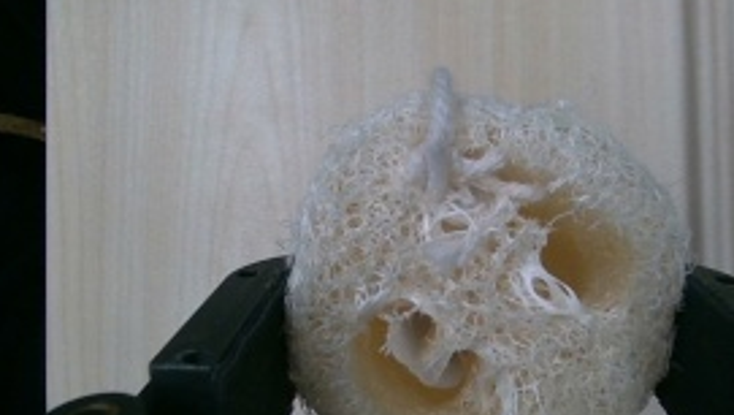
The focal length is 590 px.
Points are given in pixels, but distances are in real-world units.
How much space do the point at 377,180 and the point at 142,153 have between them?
0.497ft

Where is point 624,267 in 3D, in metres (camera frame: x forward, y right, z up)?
(0.068, 0.031, -0.007)

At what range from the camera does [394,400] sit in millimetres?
73

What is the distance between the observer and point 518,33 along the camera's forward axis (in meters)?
0.188

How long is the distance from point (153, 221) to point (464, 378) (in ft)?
0.495

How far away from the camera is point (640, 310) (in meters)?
0.069

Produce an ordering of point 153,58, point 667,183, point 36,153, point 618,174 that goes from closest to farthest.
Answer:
1. point 618,174
2. point 667,183
3. point 153,58
4. point 36,153

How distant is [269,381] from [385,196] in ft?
0.098

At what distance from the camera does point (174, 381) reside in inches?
2.57

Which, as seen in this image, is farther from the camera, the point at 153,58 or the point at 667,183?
the point at 153,58

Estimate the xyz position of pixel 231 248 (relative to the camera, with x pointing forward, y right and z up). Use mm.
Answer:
(193, -43, -13)

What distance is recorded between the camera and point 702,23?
0.588ft

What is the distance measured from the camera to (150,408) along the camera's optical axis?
0.066 metres

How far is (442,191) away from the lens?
2.69 inches

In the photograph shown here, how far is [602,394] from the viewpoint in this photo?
0.069 metres

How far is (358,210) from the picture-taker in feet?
0.229

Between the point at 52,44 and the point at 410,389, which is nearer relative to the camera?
the point at 410,389

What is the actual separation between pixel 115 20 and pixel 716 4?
0.636 ft

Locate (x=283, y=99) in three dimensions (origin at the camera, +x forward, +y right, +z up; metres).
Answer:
(0.196, -0.027, 0.035)

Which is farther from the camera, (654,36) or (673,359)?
(654,36)

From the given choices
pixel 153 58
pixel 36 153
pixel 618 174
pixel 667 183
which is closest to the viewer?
pixel 618 174

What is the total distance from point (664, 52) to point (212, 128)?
0.479 ft

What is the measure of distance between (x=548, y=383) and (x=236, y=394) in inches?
1.45
